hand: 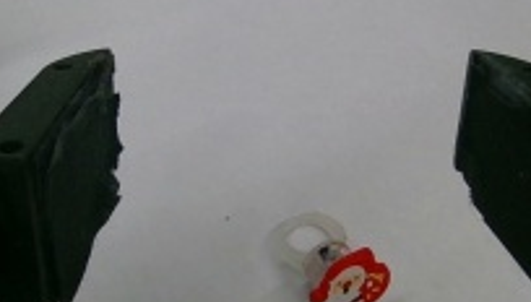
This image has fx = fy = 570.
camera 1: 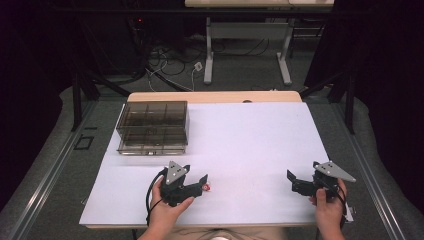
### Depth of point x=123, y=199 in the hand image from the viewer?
17.6 centimeters

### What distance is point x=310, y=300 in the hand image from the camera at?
15.1 centimeters

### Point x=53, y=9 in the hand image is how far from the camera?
21.6 centimeters

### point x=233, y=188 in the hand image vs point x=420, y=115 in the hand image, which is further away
point x=420, y=115 in the hand image

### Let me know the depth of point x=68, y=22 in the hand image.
21.4 centimeters

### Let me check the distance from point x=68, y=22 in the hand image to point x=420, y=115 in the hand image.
14.0 centimeters

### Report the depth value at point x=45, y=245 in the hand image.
7.4 centimeters

